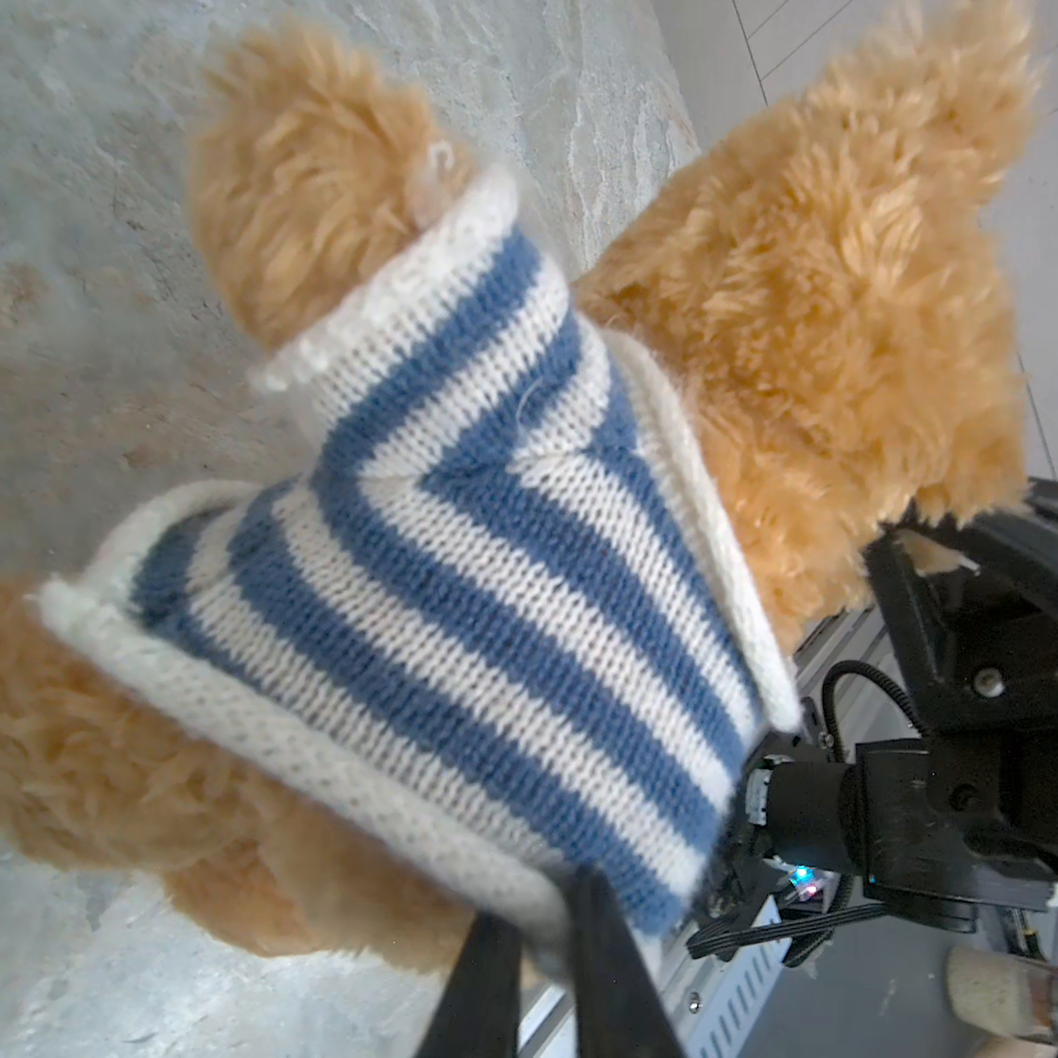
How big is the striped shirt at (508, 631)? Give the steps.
True span ≈ 9.0 cm
Edges: (316, 439), (716, 839)
Apparent span = √((716 - 316)² + (839 - 439)²) = 566 px
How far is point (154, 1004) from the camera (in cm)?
19.2
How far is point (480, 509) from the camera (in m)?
0.09
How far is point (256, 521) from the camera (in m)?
0.09
